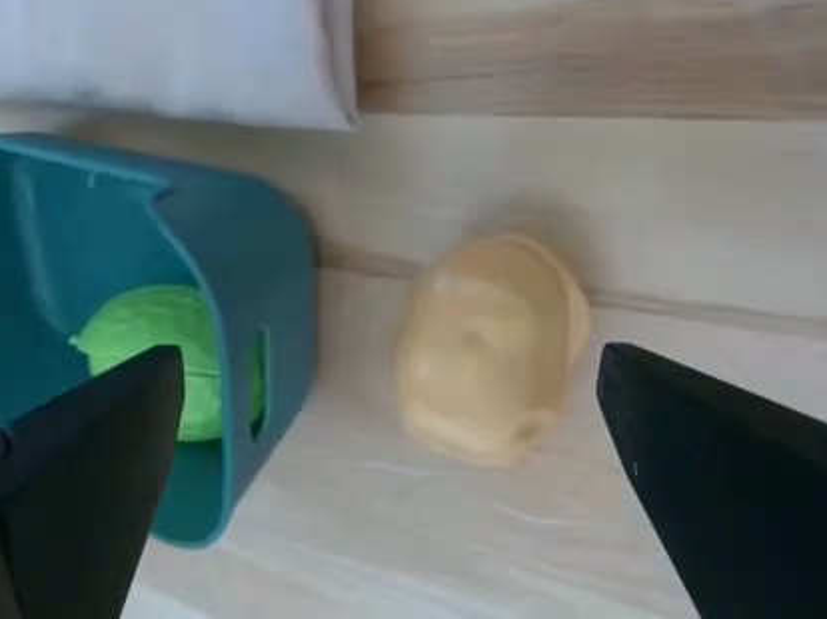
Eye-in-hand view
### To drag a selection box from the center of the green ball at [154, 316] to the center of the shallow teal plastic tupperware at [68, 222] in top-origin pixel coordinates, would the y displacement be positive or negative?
Negative.

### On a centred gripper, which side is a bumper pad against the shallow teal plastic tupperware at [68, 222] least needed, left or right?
Right.

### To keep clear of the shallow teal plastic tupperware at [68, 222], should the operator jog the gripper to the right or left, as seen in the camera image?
Right.

